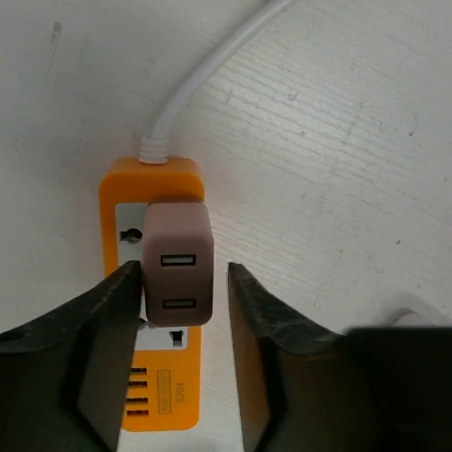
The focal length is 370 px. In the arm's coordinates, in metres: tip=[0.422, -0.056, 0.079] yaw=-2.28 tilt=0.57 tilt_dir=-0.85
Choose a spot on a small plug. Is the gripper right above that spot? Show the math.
Small plug: pixel (178, 254)
Spot straight below the gripper: (184, 271)
Error right in the image ≈ -0.002 m
Error up in the image ≈ 0.011 m
Image right, in the arm's axes = (cos(yaw), sin(yaw)) = (cos(-2.28), sin(-2.28)) = (-0.651, -0.759)
Image up, in the arm's axes = (-sin(yaw), cos(yaw)) = (0.759, -0.651)
Move = error right · image right + error up · image up = -0.002 · (-0.651, -0.759) + 0.011 · (0.759, -0.651) = (0.010, -0.006) m
Target = tip + move = (0.422, -0.056) + (0.010, -0.006) = (0.432, -0.062) m
Length of the move = √(0.010² + (-0.006)²) = 0.012 m
Lined up (within 0.02 m)? 0.012 < 0.02, so yes
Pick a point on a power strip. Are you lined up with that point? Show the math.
Power strip: pixel (163, 391)
Spot straight below the gripper: (184, 271)
Error right in the image ≈ -0.011 m
Error up in the image ≈ -0.091 m
Image right, in the arm's axes = (cos(yaw), sin(yaw)) = (cos(-2.28), sin(-2.28)) = (-0.651, -0.759)
Image up, in the arm's axes = (-sin(yaw), cos(yaw)) = (0.759, -0.651)
Move = error right · image right + error up · image up = -0.011 · (-0.651, -0.759) + (-0.091) · (0.759, -0.651) = (-0.062, 0.068) m
Target = tip + move = (0.422, -0.056) + (-0.062, 0.068) = (0.360, 0.012) m
Length of the move = √((-0.062)² + 0.068²) = 0.092 m
Lined up (within 0.02 m)? 0.092 ≥ 0.02, so no
